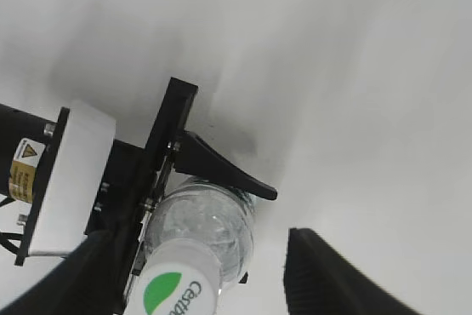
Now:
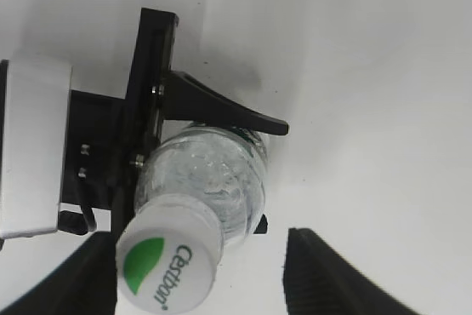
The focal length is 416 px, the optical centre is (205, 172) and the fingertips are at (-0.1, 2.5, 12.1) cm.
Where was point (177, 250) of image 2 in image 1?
[190, 284]
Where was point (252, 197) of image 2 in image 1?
[245, 249]
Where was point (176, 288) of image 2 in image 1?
out of view
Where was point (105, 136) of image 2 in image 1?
[122, 178]
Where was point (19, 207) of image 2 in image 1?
[51, 230]
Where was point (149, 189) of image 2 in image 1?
[162, 231]
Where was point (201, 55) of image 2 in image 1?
[209, 119]
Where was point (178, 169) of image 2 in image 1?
[186, 218]
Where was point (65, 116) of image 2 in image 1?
[106, 162]
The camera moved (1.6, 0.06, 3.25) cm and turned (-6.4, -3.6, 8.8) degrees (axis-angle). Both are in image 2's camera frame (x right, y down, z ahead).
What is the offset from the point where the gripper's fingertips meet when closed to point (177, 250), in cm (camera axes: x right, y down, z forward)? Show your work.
Same point in image 1: (190, 284)
Lens distortion: small
Without the rotation = (190, 284) rotated by (6.4, 3.6, -8.8) degrees = (230, 235)
Parallax in x = 230 − 177 = 53 px
Pixels from centre = 230 − 205 = 25 px
Depth = (focal length × move right − pixels from centre × move ahead) / parallax = (416 × 1.6 − 25 × 3.25) / 53 = (665.6 − 81.25) / 53 = 584.35 / 53 = 11.0 cm
Right of the camera = (x − centre x) × depth / focal length = (177 − 205) × 11.0 / 416 = -0.7 cm
Down from the camera = (y − centre y) × depth / focal length = (250 − 172) × 11.0 / 416 = 2.1 cm
From the fingertips = (right, down, depth) − fingertips = (-0.7, 2.1, 11.0) − (-0.1, 2.5, 12.1) = (-0.6, -0.4, -1.1) cm
Between the fingers? yes
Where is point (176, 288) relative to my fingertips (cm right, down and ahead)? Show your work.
Same point in image 1: out of view, so can't triangulate
Depth by eye ≈ 11.6 cm
Right of the camera = (x − centre x) × depth / focal length = (176 − 205) × 11.6 / 416 = -0.8 cm
Down from the camera = (y − centre y) × depth / focal length = (288 − 172) × 11.6 / 416 = 3.2 cm
From the fingertips = (right, down, depth) − fingertips = (-0.8, 3.2, 11.6) − (-0.1, 2.5, 12.1) = (-0.7, 0.7, -0.5) cm
Between the fingers? yes
